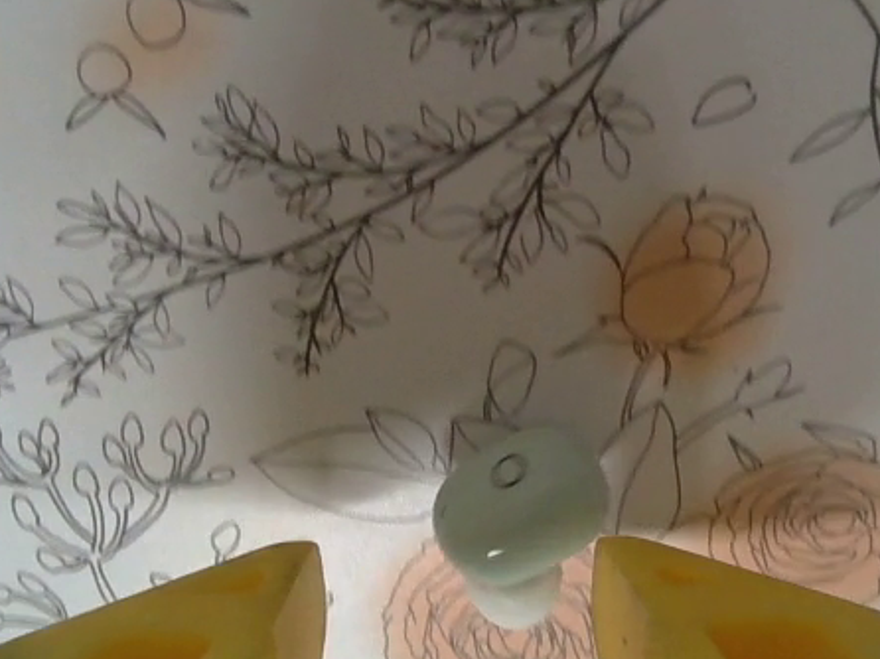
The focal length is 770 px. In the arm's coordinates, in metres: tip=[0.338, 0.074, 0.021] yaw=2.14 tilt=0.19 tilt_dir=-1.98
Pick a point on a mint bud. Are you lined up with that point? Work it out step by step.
Mint bud: at (521, 529)
Where the gripper would land: (459, 575)
Offset right in the image: about 0.007 m
Offset up in the image: about 0.007 m
Image right, in the arm's axes = (cos(yaw), sin(yaw)) = (cos(2.14), sin(2.14)) = (-0.539, 0.842)
Image up, in the arm's axes = (-sin(yaw), cos(yaw)) = (-0.842, -0.539)
Move = offset right * image right + offset up * image up = 0.007 * (-0.539, 0.842) + 0.007 * (-0.842, -0.539) = (-0.010, 0.002) m
New position = tip + move = (0.338, 0.074) + (-0.010, 0.002) = (0.328, 0.076) m
Length of the move = sqrt((-0.010)^2 + 0.002^2) = 0.010 m
Lined up (within 0.02 m)? 0.010 < 0.02, so yes
